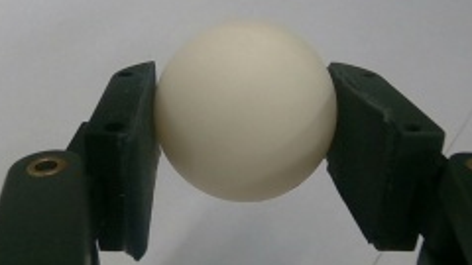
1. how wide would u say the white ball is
4.3 centimetres
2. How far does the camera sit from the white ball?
9.7 centimetres
